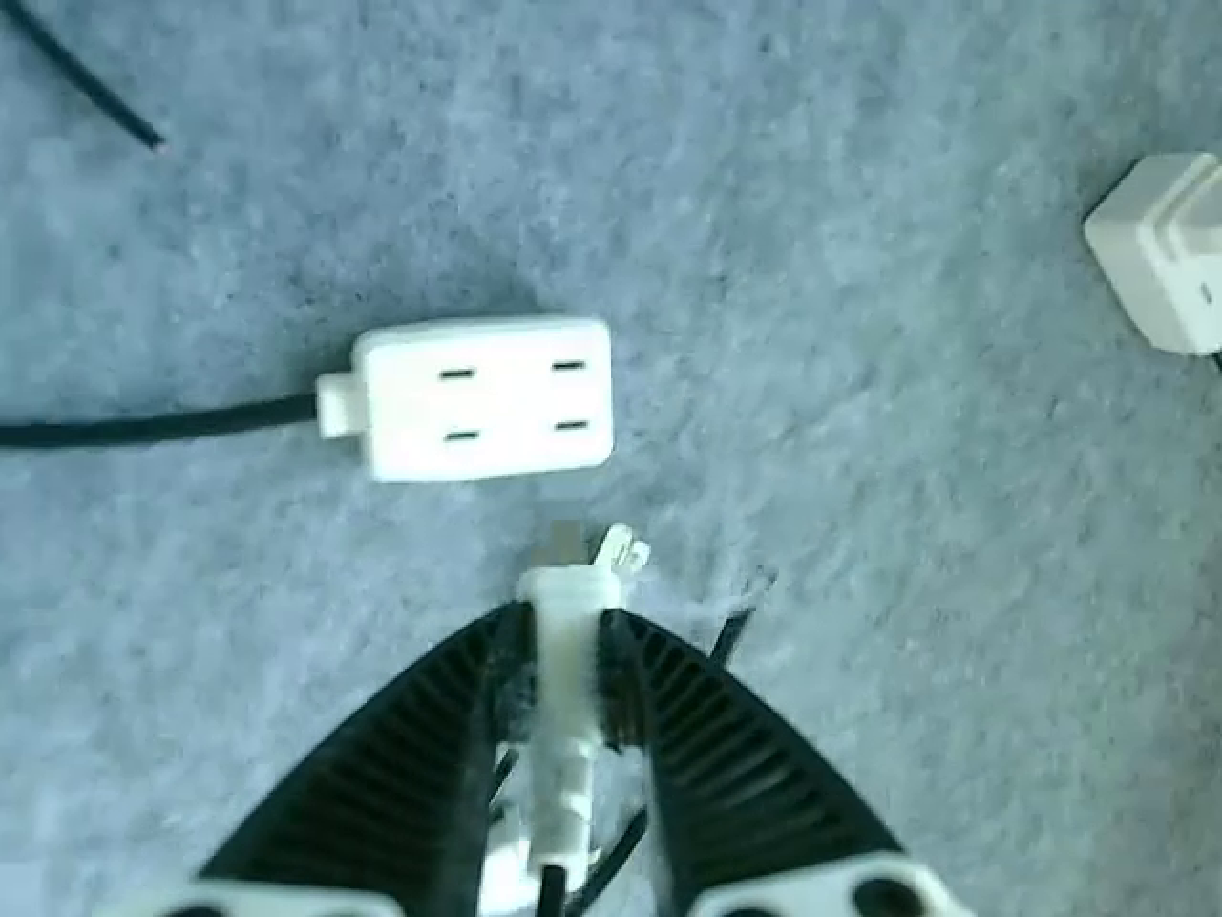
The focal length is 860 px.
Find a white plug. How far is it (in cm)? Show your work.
Pixel: (464, 400)
Opposite edges: (317, 406), (611, 393)
Size in pixels = √((611 - 317)² + (406 - 393)²) = 294 px
True size ≈ 5.7 cm
Distance = focal length × true size / size in pixels = 860 × 5.7 / 294 = 16.7 cm
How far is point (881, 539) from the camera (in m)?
0.240
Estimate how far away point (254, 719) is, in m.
0.189
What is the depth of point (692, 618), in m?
0.225
